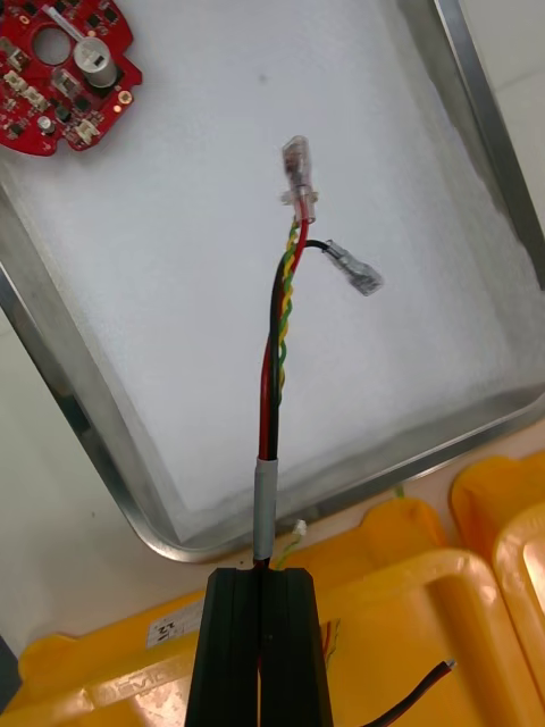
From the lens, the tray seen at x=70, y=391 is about 23.2 cm away.
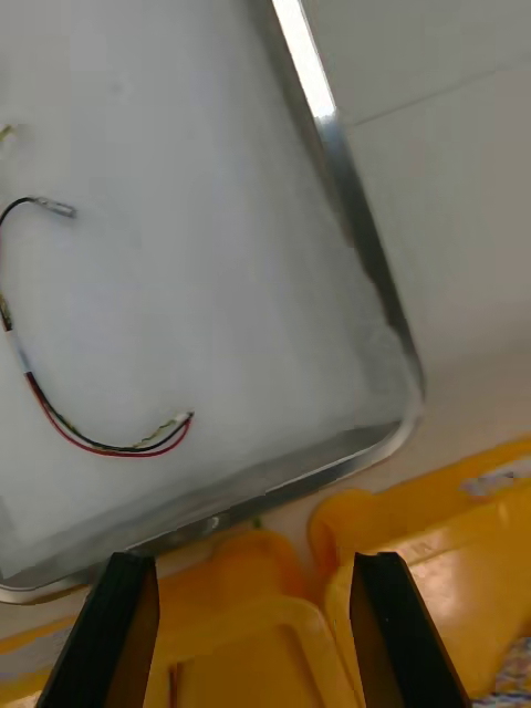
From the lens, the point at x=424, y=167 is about 23.4 cm away.
